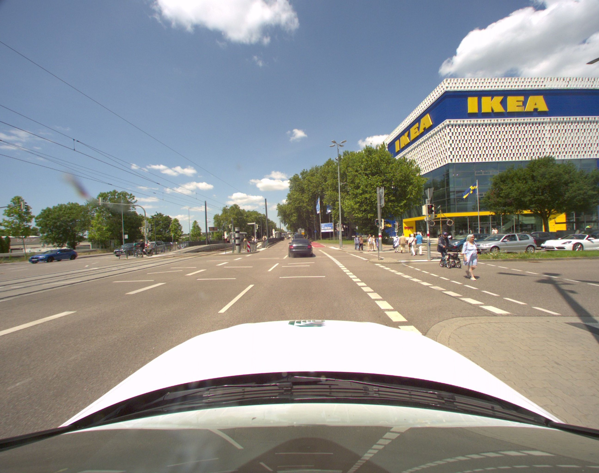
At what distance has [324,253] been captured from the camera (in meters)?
20.0

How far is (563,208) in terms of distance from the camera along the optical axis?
2822 cm

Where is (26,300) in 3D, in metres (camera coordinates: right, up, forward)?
(-7.21, -1.68, 5.83)

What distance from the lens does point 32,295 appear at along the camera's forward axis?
6.43m

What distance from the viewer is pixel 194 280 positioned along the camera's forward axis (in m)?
8.06

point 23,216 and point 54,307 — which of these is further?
point 23,216

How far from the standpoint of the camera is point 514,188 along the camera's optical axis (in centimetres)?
2839

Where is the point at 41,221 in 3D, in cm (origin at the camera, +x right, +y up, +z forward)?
(-6461, 333, 5523)

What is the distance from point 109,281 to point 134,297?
12.3 feet

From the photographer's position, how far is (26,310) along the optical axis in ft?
16.0

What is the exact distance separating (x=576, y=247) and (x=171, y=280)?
24.4 meters

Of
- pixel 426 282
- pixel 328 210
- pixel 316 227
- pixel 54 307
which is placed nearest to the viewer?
pixel 54 307

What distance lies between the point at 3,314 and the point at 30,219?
128 ft

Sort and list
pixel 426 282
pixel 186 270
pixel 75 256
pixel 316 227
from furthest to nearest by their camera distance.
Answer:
pixel 316 227 > pixel 75 256 > pixel 186 270 > pixel 426 282

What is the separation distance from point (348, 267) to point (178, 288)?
7058mm

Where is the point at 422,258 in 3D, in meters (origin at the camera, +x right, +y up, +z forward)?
(7.19, -1.39, 13.54)

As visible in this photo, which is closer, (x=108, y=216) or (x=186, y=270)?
(x=186, y=270)

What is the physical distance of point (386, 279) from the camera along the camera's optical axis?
7.65 meters

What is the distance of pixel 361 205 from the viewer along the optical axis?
3642cm

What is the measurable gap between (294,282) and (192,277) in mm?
4250

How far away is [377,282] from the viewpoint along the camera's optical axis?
23.1 ft

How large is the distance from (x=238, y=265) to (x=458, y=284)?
987cm

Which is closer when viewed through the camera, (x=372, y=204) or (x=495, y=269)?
(x=495, y=269)
